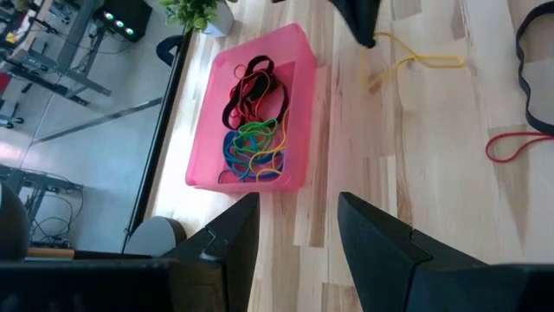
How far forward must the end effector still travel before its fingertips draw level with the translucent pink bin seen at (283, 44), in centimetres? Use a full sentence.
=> Looking down the gripper's axis, the fingertips are behind the translucent pink bin seen at (283, 44) by 40.9 cm.
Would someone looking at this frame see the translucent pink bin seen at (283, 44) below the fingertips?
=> No.
